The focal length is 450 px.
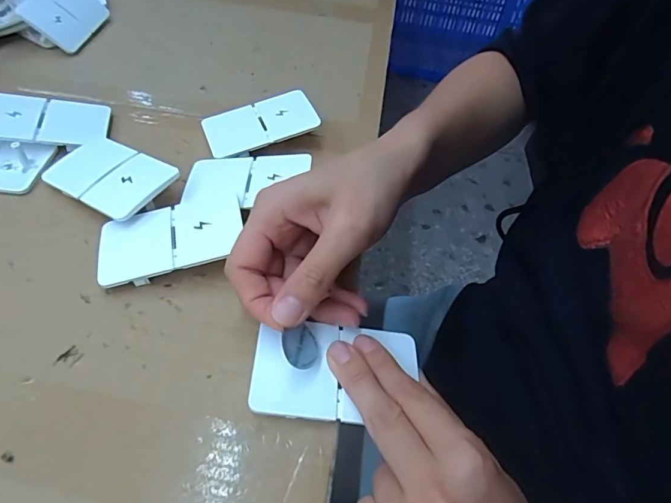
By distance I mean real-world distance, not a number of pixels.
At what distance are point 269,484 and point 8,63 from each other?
16.99 inches

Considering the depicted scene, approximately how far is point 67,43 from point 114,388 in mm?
348

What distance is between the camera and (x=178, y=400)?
0.747 feet

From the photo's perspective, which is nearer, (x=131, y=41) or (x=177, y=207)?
(x=177, y=207)

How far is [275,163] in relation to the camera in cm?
32.3

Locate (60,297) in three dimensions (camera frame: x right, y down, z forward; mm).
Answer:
(-158, 26, 257)

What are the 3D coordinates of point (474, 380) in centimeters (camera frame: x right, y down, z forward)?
(10.1, 9.4, 33.0)

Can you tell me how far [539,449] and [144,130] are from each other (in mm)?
363

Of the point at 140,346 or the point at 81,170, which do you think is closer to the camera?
the point at 140,346

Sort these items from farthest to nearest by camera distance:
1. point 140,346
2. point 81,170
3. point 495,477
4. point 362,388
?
1. point 81,170
2. point 140,346
3. point 362,388
4. point 495,477

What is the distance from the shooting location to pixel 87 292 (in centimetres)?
26.1

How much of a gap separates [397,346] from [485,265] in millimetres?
1085

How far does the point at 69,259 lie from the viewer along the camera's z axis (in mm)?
272

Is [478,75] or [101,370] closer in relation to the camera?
[101,370]

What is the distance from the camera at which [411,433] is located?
19.2cm

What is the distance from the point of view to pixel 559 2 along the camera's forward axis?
0.331 metres

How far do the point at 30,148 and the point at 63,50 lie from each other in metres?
0.152

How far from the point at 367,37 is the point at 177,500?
1.524ft

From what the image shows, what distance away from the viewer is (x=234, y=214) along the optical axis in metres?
0.286

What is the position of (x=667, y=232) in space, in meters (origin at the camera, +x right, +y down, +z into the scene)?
(0.169, -0.010, 0.234)

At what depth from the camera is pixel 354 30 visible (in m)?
0.506

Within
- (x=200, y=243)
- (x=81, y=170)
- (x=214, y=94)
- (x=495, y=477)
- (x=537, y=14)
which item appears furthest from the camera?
(x=214, y=94)

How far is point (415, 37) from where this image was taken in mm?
1826
